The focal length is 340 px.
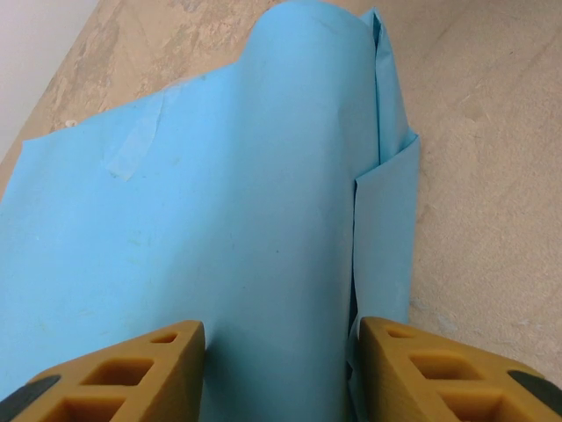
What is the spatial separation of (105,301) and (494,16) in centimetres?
20.6

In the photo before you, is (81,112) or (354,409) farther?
(81,112)

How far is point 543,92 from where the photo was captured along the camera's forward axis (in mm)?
136

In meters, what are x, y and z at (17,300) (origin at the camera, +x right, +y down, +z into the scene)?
(-0.113, 0.040, 0.147)

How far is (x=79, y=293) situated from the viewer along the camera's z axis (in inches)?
5.09

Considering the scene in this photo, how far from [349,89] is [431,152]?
0.078 metres

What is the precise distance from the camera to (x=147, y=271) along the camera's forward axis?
0.116 metres

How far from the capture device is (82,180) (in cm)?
15.2

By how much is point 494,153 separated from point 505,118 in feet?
0.053

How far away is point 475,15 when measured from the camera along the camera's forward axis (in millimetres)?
163

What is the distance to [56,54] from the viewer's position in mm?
466

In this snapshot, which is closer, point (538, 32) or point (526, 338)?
point (526, 338)

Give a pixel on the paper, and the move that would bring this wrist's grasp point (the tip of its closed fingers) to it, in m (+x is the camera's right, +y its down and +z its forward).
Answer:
(219, 194), offset (-0.019, -0.039, 0.016)

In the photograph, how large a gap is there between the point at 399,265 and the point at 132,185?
10.4 centimetres

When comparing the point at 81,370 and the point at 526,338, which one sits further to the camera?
the point at 526,338

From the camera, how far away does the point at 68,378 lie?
0.064m

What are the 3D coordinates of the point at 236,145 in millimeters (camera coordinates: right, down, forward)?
(-12, -19, 102)

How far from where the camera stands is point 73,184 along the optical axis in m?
0.156
